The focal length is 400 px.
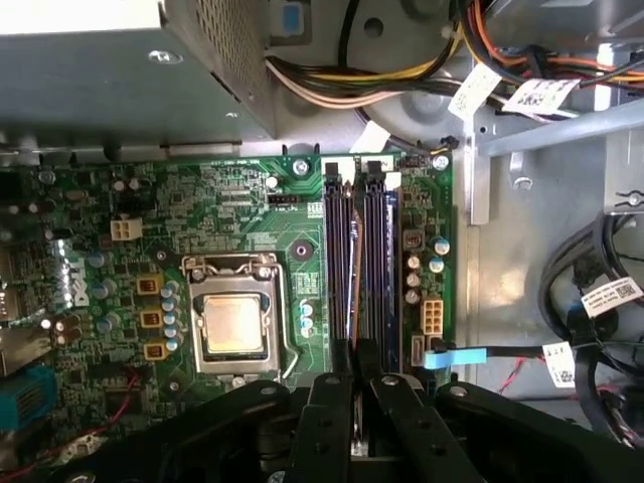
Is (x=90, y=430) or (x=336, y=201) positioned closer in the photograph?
(x=336, y=201)

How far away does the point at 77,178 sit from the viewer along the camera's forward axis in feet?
0.677

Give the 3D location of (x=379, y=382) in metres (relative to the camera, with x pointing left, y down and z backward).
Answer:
(-0.017, 0.041, -0.119)

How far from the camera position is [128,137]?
0.186 meters

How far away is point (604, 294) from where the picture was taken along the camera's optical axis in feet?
0.635

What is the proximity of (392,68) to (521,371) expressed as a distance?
0.192 meters

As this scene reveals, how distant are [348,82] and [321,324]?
127 mm

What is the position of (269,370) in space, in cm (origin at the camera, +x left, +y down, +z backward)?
(2.9, 6.9, -21.9)

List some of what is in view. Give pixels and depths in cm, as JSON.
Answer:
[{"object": "green motherboard", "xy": [201, 200], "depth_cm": 20.9}, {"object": "square silver processor", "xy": [233, 323], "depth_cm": 21.3}]

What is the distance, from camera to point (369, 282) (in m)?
0.188

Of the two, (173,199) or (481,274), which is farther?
(481,274)

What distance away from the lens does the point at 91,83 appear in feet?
0.301

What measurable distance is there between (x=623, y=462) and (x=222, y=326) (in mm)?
176

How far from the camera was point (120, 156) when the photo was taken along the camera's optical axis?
0.211 metres

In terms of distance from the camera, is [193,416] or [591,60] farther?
[591,60]

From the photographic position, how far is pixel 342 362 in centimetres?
14.2

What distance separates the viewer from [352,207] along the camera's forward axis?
0.641ft

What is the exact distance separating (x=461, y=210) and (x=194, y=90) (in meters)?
0.161
